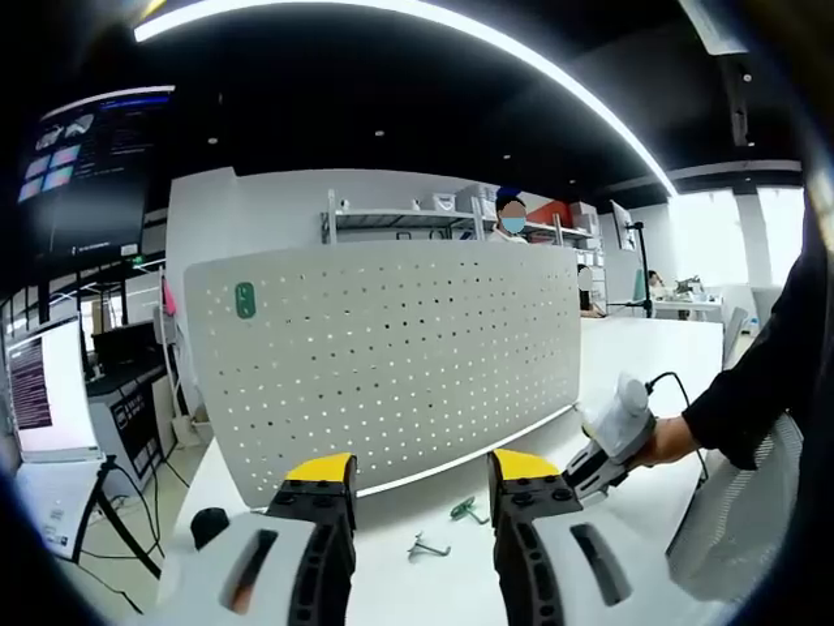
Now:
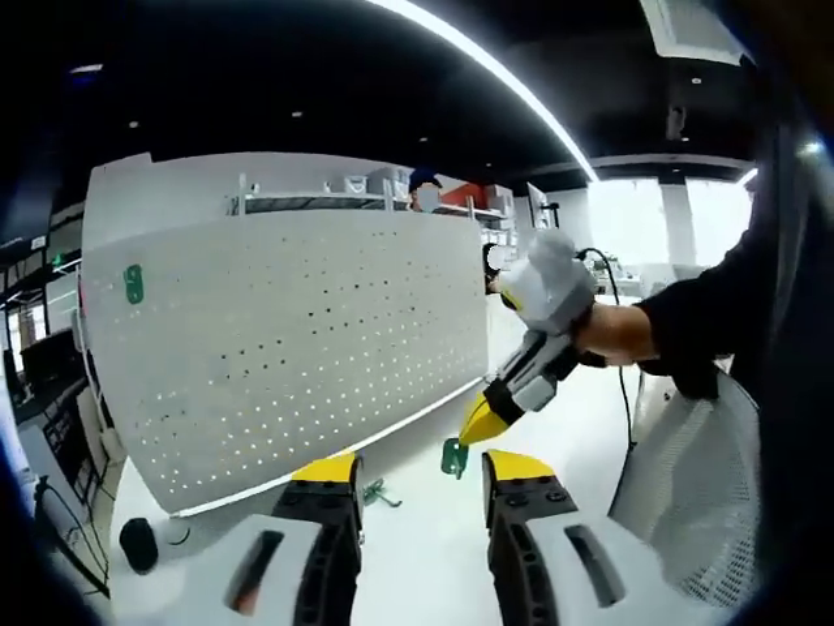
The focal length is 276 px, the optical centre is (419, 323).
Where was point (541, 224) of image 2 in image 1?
[627, 245]
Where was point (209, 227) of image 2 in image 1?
[319, 253]
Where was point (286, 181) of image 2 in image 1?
[373, 198]
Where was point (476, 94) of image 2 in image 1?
[552, 109]
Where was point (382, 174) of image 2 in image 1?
[470, 192]
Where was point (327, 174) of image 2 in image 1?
[415, 191]
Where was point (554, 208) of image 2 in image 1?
[638, 227]
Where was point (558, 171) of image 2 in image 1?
[639, 186]
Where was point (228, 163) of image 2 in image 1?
[314, 180]
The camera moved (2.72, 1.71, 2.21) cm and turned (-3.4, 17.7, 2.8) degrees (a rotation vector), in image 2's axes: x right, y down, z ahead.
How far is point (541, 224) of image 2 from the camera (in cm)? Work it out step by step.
Match in image 1: (627, 245)
Lens distortion: too large to triangulate
Depth ≈ 194.1 cm
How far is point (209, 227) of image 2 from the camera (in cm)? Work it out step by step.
Match in image 1: (319, 253)
Lens distortion: too large to triangulate
Depth ≈ 24.2 cm
